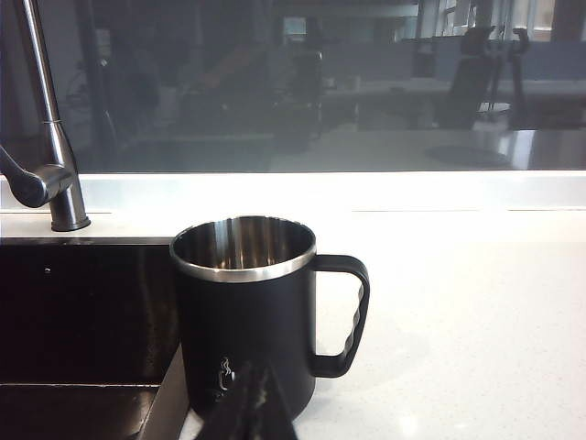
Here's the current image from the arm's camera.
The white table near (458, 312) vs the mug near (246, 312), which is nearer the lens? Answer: the mug
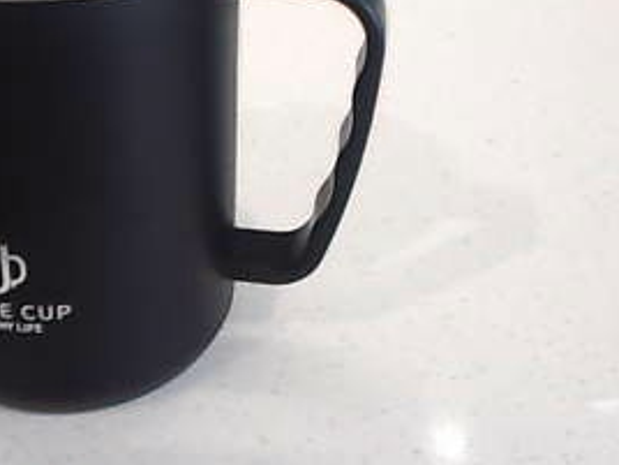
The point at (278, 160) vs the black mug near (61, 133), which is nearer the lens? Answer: the black mug near (61, 133)
